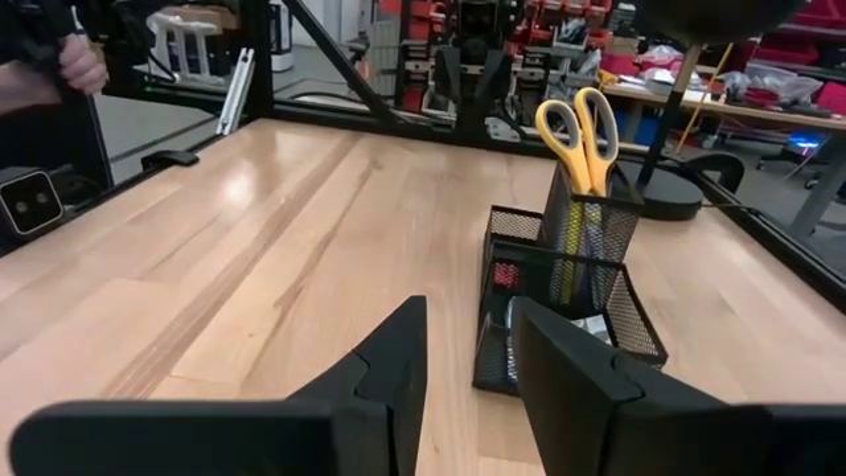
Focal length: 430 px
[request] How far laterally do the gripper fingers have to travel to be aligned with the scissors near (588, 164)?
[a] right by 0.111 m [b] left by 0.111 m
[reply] a
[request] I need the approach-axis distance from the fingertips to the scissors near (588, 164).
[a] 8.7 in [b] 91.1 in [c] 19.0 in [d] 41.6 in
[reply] a
